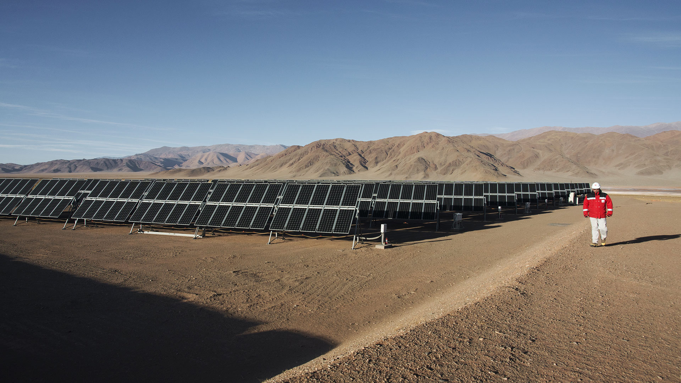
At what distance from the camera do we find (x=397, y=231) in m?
19.7

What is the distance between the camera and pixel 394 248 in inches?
604

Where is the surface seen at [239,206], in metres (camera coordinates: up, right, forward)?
(-0.74, -5.05, 18.00)

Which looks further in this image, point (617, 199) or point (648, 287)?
point (617, 199)

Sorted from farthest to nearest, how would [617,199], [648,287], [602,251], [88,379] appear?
1. [617,199]
2. [602,251]
3. [648,287]
4. [88,379]

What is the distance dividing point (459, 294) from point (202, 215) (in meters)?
13.4

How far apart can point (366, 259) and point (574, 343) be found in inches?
325

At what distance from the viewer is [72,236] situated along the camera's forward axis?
17.8 metres

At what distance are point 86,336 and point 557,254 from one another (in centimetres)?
1323

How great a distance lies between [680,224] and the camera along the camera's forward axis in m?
18.9

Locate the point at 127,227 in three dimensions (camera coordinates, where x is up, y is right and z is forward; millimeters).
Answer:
(-2076, -12428, 20938)

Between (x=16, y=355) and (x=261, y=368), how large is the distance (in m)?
4.40

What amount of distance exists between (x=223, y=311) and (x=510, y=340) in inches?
243

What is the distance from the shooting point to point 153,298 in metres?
9.30

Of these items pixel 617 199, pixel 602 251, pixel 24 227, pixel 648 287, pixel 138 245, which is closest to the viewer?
pixel 648 287

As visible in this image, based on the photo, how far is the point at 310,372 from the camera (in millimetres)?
5062

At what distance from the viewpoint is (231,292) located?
9797 millimetres

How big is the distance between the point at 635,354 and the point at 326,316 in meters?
5.58

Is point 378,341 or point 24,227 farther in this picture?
point 24,227

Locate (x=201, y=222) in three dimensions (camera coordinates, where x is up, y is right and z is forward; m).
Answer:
(-1.50, -6.77, 17.58)

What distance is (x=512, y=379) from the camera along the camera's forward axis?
185 inches

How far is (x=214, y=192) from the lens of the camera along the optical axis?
19.2m
